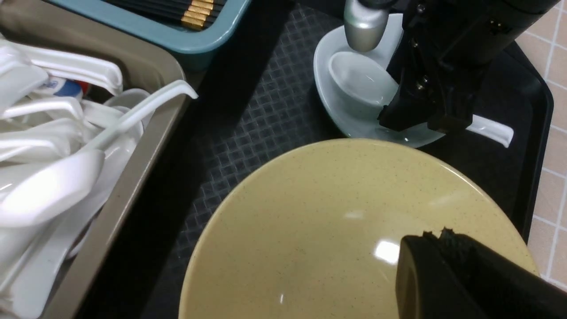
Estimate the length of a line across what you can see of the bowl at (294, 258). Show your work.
Real size ≈ 20.0 cm
Opposite edges: (205, 229), (514, 229)
Apparent size = 514 − 205 = 309 px
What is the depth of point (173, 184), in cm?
33.1
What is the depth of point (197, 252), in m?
0.235
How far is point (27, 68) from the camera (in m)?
0.273
